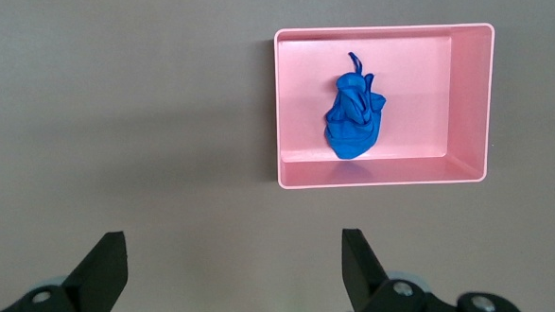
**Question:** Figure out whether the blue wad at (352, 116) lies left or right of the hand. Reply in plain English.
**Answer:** To center on the blue wad at (352, 116), the arm must translate right.

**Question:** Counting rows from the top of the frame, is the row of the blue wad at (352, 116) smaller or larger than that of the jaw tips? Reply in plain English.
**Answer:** The row number is smaller for the blue wad at (352, 116).

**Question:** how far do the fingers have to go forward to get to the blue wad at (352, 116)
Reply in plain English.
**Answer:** Ignoring sideways offset, the blue wad at (352, 116) is ahead of the fingertips along the tool axis by 417mm.

